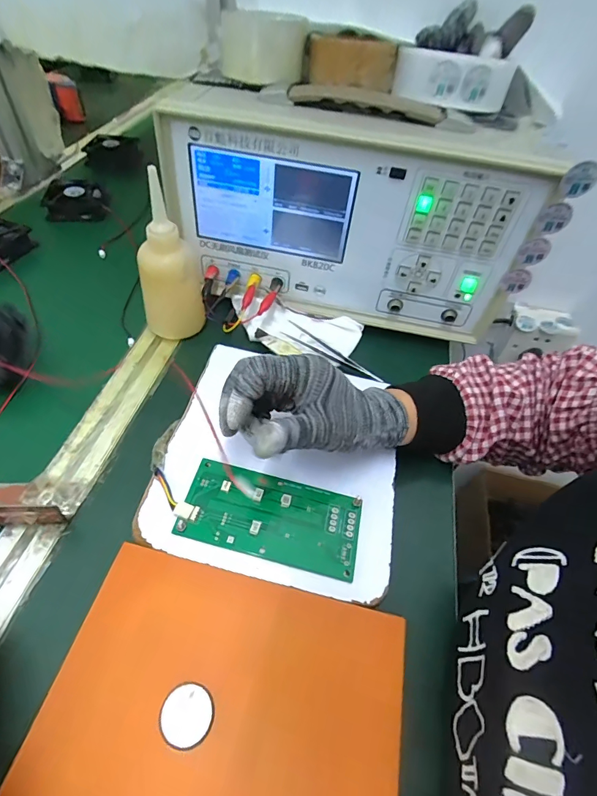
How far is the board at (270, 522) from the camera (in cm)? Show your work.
Edges: (186, 495), (357, 542)
Actual size ≈ 13.5 cm
Size in the image = sqrt((357 - 186)^2 + (542 - 495)^2) = 177 px
Focal length ≈ 400 px
Depth = focal length * actual size / size in the image = 400 * 13.5 / 177 = 30.5 cm
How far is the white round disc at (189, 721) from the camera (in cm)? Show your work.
Edges: (186, 682), (186, 751)
Actual size ≈ 3.9 cm
Size in the image = 751 - 682 = 69 px
Depth = focal length * actual size / size in the image = 400 * 3.9 / 69 = 22.6 cm
